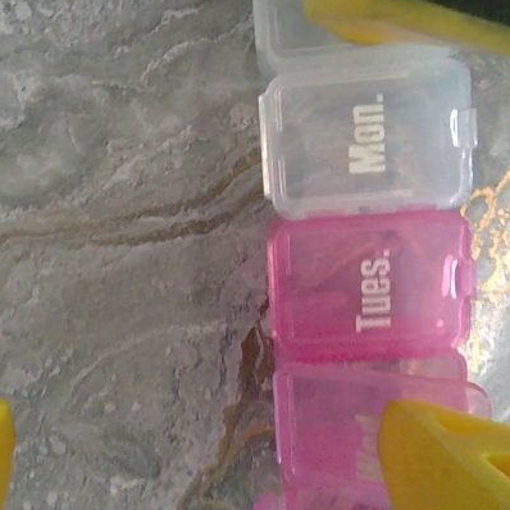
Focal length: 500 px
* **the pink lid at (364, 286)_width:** 4.1 centimetres
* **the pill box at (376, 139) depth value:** 9.7 centimetres
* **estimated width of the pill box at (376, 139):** 2.8 centimetres
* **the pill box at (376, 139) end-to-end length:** 4.1 centimetres
